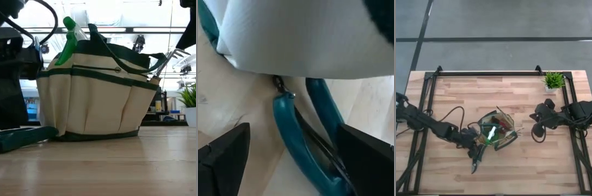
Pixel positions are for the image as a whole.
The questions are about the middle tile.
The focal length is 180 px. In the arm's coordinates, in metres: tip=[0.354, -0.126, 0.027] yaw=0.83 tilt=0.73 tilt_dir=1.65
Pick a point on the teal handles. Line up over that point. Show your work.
Teal handles: pixel (289, 130)
Spot straight below the gripper: (292, 130)
Offset right in the picture ≈ -0.001 m
Offset up in the picture ≈ -0.001 m
Picture right, in the arm's axes = (cos(yaw), sin(yaw)) = (cos(0.83), sin(0.83)) = (0.675, 0.738)
Picture up, in the arm's axes = (-sin(yaw), cos(yaw)) = (-0.738, 0.675)
Move = offset right × picture right + offset up × picture up = -0.001 × (0.675, 0.738) + (-0.001) × (-0.738, 0.675) = (0.000, -0.001) m
Goal = tip + move = (0.354, -0.126) + (0.000, -0.001) = (0.354, -0.127) m
Distance to move = √(0.000² + (-0.001)²) = 0.001 m
Already lined up (within 0.02 m)? 0.001 < 0.02, so yes
